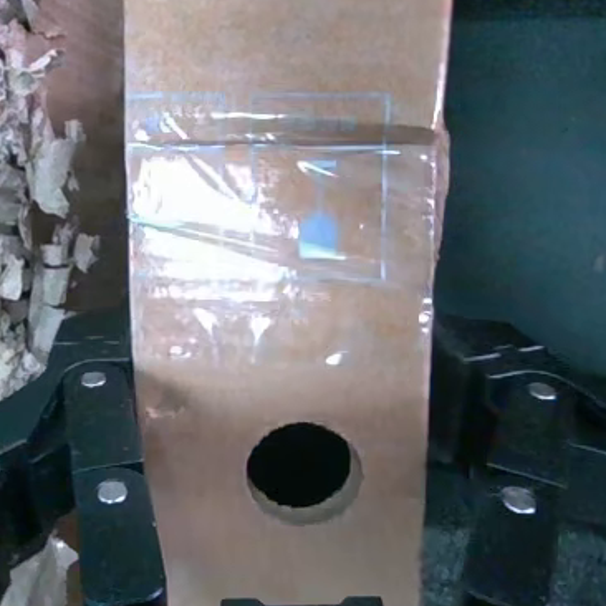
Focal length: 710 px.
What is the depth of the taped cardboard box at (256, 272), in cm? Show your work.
True size: about 5.1 cm
Edges: (129, 274), (432, 271)
Size in pixels = sqrt((432 - 129)^2 + (274 - 271)^2) = 303 px
Depth = focal length * true size / size in pixels = 710 * 5.1 / 303 = 12.0 cm
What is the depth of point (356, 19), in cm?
11.2
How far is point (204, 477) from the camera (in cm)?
12.7
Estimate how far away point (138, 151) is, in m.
0.119
